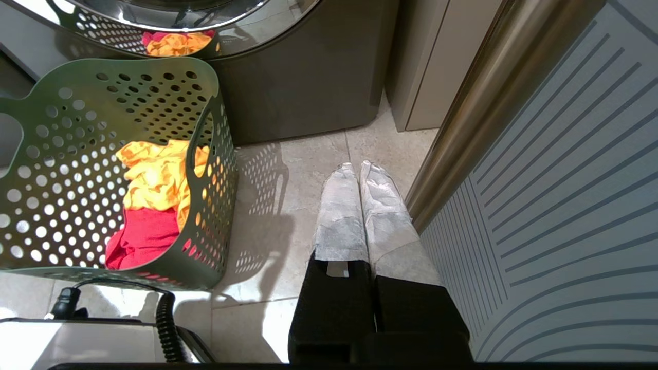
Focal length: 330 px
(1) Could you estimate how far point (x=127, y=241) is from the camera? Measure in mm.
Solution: 613 millimetres
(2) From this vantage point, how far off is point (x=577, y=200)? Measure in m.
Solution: 0.186 metres
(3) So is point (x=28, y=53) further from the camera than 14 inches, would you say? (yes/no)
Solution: yes
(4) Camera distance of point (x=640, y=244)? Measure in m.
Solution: 0.151 metres
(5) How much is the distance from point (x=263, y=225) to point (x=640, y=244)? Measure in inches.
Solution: 26.2 inches
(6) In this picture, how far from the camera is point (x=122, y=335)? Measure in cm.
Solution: 41.9 centimetres
